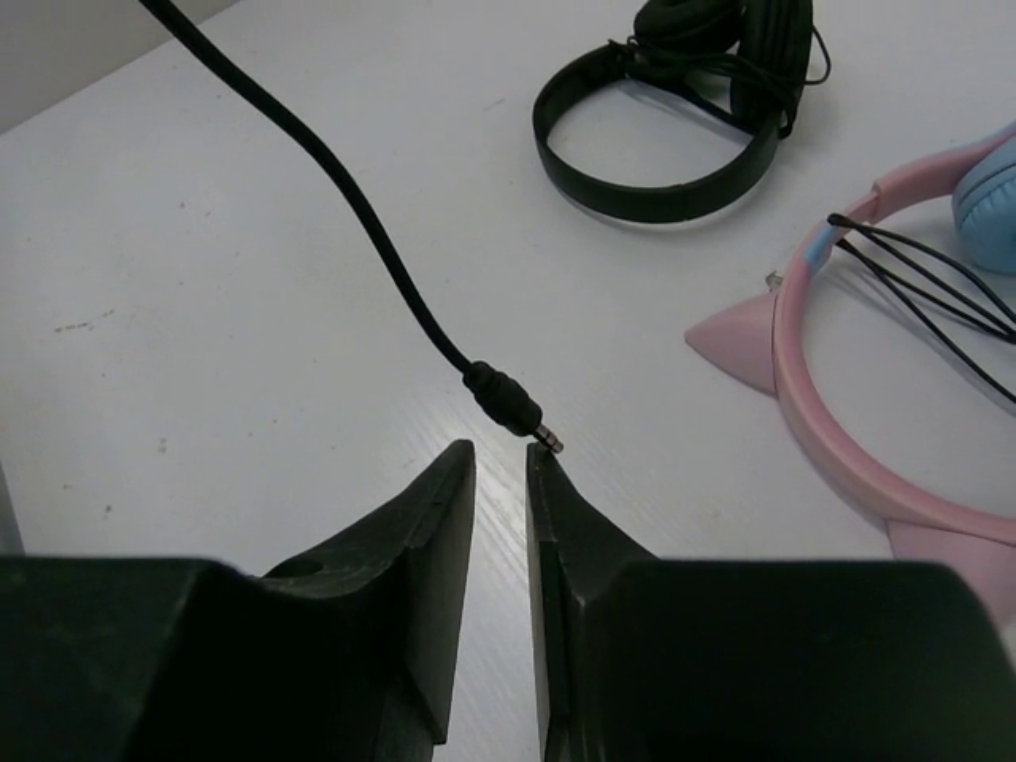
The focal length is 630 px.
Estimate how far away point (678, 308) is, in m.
0.32
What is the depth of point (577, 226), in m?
0.36
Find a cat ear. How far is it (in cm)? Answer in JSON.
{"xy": [732, 340], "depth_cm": 29.3}
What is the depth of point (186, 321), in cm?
37.8
